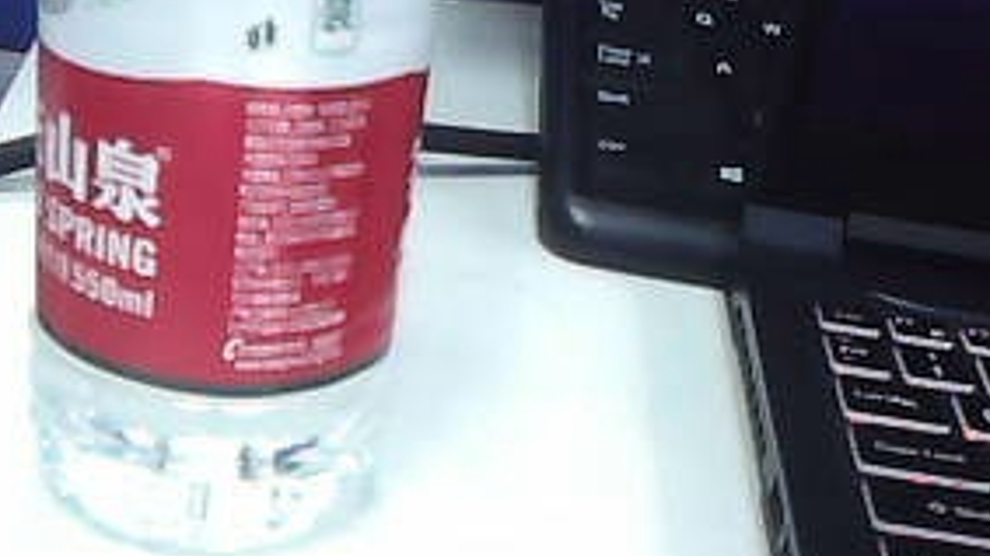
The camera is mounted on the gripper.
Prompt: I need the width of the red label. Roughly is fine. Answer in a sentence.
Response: The red label is roughly 6 centimetres across.

